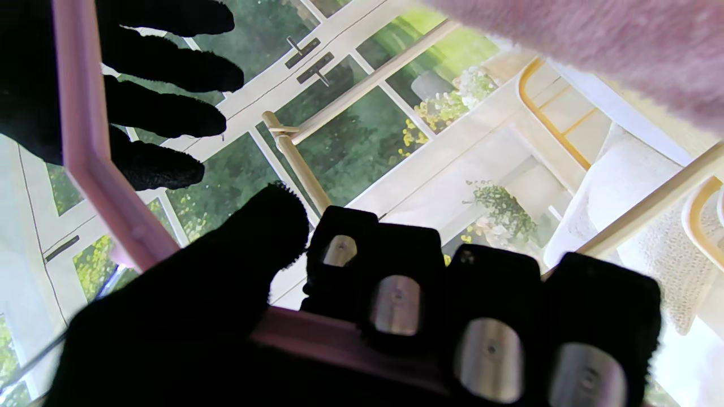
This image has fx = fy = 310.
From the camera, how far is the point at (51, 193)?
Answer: Approx. 54 cm.
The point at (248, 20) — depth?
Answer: Approx. 56 cm.
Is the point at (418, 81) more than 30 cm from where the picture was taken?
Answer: Yes.
